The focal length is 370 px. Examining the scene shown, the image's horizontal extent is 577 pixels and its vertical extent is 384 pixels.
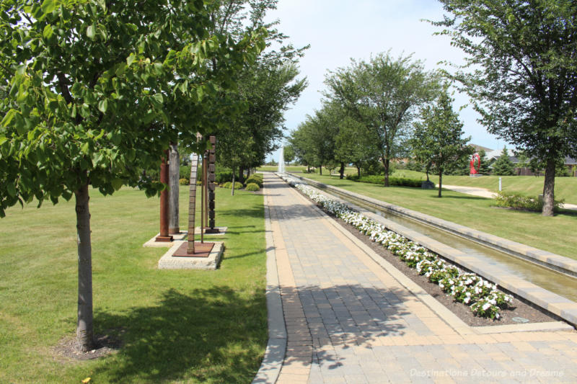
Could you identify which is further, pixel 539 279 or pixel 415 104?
pixel 415 104

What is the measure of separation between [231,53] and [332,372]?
3.21 meters

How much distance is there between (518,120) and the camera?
15.1 meters

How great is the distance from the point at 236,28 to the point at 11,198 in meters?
13.2

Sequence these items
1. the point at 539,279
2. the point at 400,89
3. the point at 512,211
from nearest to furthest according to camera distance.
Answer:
the point at 539,279 → the point at 512,211 → the point at 400,89

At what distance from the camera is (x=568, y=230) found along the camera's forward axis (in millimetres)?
11539

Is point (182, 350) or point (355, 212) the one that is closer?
point (182, 350)

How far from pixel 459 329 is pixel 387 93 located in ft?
97.3

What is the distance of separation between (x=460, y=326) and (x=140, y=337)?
12.8ft

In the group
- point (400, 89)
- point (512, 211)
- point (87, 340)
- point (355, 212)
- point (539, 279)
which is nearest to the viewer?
point (87, 340)

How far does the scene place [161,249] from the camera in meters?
8.36

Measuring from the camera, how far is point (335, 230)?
11508 mm

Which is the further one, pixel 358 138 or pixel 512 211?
pixel 358 138

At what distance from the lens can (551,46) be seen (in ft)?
44.3

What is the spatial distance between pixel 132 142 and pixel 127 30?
99 cm

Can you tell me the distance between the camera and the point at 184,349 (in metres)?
3.98

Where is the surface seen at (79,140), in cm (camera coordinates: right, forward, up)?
(-153, 274, 38)

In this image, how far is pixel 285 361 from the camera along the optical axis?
12.8ft

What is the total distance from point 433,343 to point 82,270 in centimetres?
396

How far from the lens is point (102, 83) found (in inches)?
114

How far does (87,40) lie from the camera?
3.07 metres

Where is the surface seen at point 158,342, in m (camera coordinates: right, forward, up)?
(-1.44, 4.13, -1.67)

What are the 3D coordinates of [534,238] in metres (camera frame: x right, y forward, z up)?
(6.79, 10.28, -1.27)
